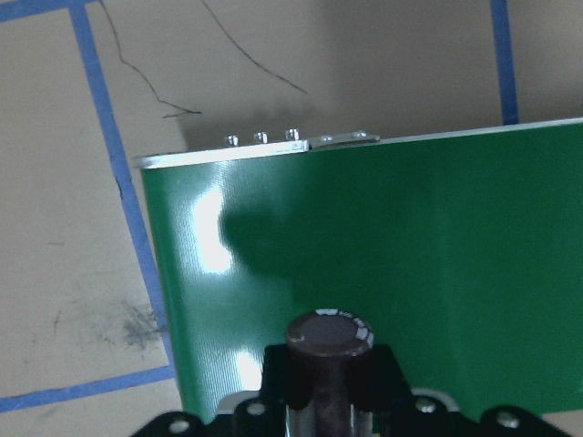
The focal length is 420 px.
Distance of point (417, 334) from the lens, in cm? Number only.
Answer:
21.1
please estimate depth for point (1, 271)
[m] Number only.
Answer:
0.273
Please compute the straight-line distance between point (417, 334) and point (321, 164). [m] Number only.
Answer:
0.098
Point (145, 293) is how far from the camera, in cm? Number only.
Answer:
27.9
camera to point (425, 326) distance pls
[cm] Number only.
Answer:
21.1
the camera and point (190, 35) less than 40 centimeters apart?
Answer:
yes
